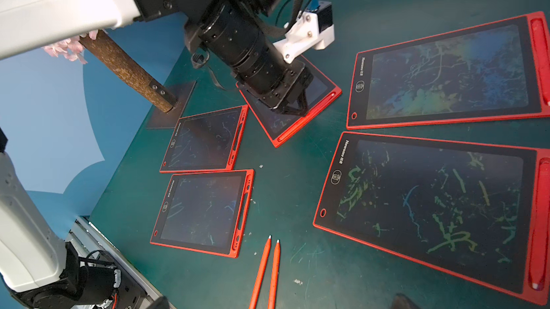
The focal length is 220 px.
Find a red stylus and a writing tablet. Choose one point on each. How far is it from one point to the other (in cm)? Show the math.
Red stylus: pixel (538, 279), depth: about 20.1 cm
Writing tablet: pixel (452, 204), depth: about 25.0 cm
Gap in the image plane: about 7.1 cm
Depth gap = 25.0 - 20.1 = 4.9 cm
Distance = sqrt(gap in the image plane^2 + depth gap^2) = sqrt(7.1^2 + 4.9^2) = 8.6 cm
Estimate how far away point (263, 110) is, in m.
0.450
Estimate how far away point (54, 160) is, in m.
0.573
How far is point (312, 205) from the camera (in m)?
0.328
